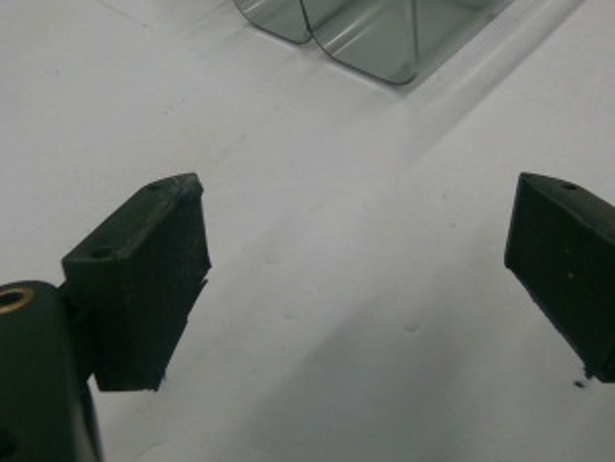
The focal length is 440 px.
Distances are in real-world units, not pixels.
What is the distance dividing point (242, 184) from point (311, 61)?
0.075 m

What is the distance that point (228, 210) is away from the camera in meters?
0.162

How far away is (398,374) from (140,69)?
0.665 feet

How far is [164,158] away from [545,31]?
0.554 ft

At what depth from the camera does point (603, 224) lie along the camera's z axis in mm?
75

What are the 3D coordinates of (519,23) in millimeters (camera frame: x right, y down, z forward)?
(92, -90, 183)

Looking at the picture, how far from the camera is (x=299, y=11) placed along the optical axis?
22.4cm

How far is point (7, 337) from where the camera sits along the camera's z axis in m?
0.065

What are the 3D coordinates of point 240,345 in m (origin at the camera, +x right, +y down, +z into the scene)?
(-0.019, 0.034, 0.131)

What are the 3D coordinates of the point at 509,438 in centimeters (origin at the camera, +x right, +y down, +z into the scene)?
(4.8, 4.9, 10.0)

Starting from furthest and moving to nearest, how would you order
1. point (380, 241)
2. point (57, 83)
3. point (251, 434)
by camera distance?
1. point (57, 83)
2. point (380, 241)
3. point (251, 434)

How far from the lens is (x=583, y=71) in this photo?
6.27 inches

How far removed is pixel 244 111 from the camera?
7.56 inches

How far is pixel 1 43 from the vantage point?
28.9 centimetres

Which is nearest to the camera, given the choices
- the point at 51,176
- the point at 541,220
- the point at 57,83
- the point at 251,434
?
the point at 541,220

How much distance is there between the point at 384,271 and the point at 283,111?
3.50 inches

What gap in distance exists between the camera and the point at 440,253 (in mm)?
132

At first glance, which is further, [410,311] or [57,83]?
[57,83]

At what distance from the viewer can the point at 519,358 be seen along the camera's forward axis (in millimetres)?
110

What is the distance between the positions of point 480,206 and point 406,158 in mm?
33

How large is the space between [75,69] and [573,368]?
0.888 feet

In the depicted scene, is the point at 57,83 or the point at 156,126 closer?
the point at 156,126

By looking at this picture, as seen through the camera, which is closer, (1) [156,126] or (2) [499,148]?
(2) [499,148]
